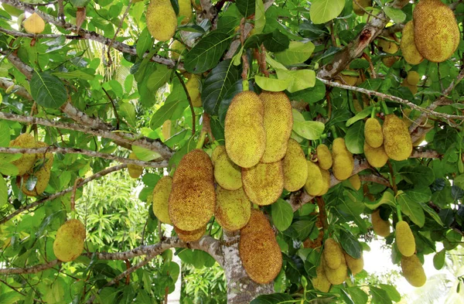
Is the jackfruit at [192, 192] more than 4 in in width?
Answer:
yes
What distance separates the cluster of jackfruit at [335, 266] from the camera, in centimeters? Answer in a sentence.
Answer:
In this image, the depth of the cluster of jackfruit at [335, 266] is roughly 424.5 cm.
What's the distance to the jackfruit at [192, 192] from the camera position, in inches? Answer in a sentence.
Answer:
In this image, the depth of the jackfruit at [192, 192] is roughly 120.3 in.
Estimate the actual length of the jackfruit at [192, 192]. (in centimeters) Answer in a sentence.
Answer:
From one end to the other, the jackfruit at [192, 192] is roughly 35.7 cm.
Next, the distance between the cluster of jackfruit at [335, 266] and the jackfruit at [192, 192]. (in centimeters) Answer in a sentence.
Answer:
A string stretched from the cluster of jackfruit at [335, 266] to the jackfruit at [192, 192] would measure 151.5 cm.
